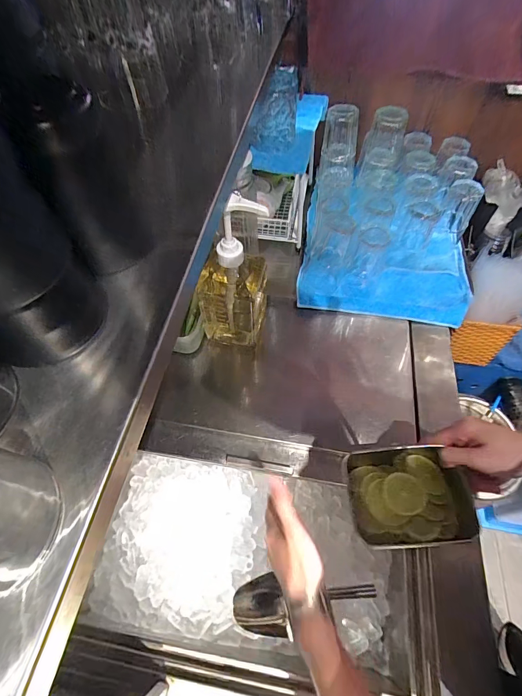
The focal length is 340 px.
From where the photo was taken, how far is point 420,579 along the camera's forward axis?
0.474 m

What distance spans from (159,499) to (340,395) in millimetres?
354

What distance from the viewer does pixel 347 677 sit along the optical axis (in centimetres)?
29.4

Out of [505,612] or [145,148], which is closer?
[145,148]

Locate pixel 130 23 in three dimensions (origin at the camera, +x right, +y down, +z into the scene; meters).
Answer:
(-0.144, -0.360, 0.382)

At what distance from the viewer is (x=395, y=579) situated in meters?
0.551

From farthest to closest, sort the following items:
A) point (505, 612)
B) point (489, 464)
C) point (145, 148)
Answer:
1. point (505, 612)
2. point (145, 148)
3. point (489, 464)

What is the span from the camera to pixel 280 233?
745mm

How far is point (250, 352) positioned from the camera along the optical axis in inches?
25.08

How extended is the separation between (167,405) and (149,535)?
20.7 centimetres

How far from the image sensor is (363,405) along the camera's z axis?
58.6cm

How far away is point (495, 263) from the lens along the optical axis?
0.669 metres

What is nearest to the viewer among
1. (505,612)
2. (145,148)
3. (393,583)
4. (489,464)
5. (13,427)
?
(13,427)

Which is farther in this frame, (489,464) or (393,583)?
(393,583)

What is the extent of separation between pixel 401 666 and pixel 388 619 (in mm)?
54

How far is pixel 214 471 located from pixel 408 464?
0.328 m

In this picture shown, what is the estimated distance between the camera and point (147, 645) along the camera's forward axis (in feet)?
1.458

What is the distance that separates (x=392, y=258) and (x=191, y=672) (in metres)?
0.746

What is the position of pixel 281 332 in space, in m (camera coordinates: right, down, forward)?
(0.038, -0.030, 0.658)

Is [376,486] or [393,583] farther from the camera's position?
[393,583]

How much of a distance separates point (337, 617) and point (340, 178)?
75.7 cm

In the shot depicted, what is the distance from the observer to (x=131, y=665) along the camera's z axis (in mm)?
412

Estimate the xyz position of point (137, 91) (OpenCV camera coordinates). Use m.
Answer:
(-0.157, -0.326, 0.439)
